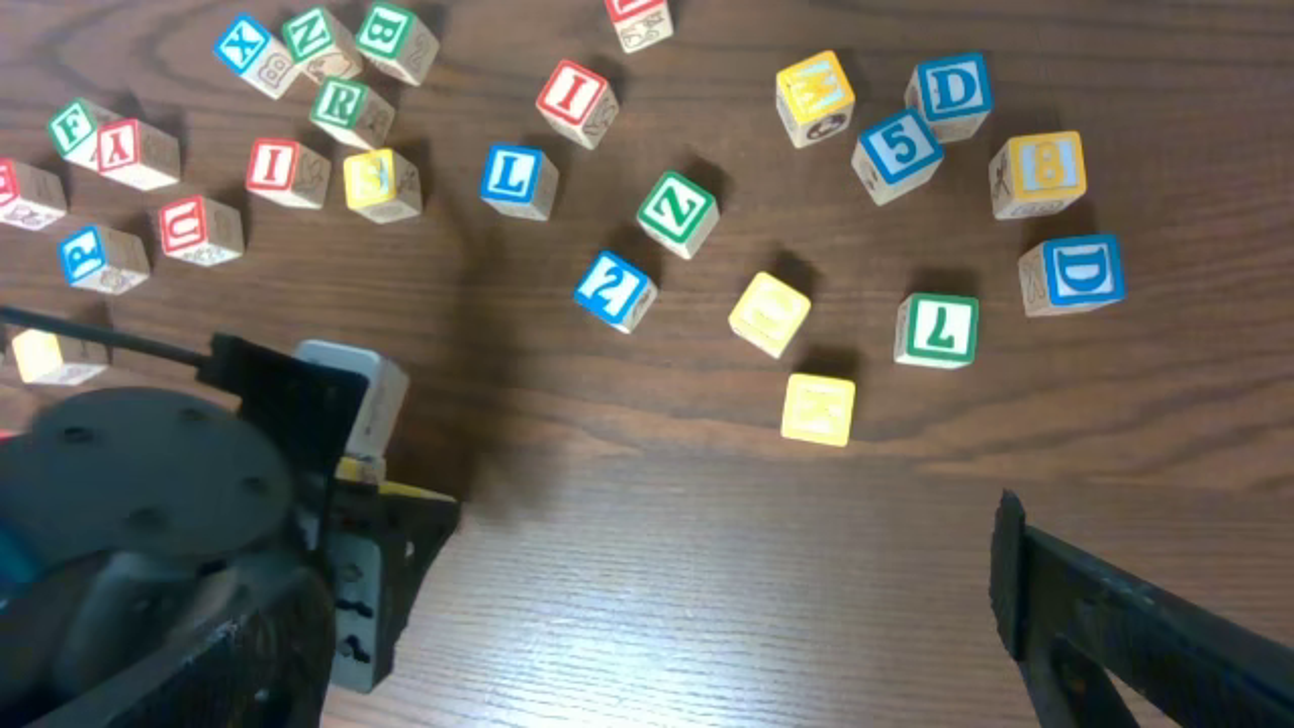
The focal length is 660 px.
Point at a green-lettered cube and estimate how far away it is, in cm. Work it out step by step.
Location: (937, 332)
Endpoints: (933, 367), (939, 297)
Span in the image = √((939 - 933)² + (367 - 297)²) = 70 px
True span ≈ 3.3 cm
Depth = focal length × true span / span in the image = 660 × 3.3 / 70 = 31.1 cm
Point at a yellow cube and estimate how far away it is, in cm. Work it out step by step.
Location: (815, 415)
Endpoints: (784, 405), (852, 415)
Span in the image = √((852 - 784)² + (415 - 405)²) = 69 px
True span ≈ 3.1 cm
Depth = focal length × true span / span in the image = 660 × 3.1 / 69 = 29.7 cm
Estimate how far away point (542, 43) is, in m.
0.385
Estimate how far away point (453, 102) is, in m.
0.392
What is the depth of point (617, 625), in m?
0.344
